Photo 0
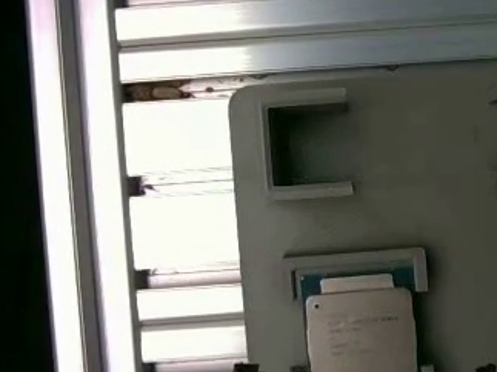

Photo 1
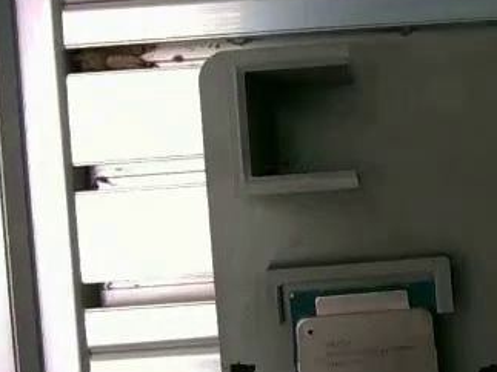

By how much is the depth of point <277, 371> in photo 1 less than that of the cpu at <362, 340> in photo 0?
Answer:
3.7 centimeters
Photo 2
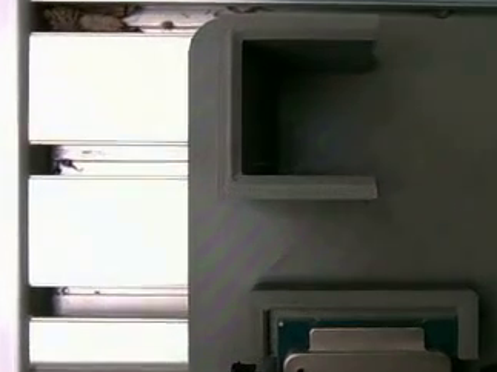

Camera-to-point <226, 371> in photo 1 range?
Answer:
20.3 centimeters
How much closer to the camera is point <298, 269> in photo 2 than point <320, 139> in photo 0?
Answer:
8.8 centimeters
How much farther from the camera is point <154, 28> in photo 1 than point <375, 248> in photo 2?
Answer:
5.1 centimeters
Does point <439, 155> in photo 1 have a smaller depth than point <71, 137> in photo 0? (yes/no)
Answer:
Yes
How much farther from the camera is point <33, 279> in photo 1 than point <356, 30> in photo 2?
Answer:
9.7 centimeters
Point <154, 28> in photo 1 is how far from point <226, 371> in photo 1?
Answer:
11.7 centimeters
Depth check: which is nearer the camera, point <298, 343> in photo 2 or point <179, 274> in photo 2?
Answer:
Point <298, 343> in photo 2
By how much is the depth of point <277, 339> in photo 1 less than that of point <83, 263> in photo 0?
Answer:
7.3 centimeters
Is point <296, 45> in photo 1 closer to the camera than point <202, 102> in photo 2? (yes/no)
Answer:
No
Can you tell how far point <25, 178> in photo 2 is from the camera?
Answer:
18.2 centimeters
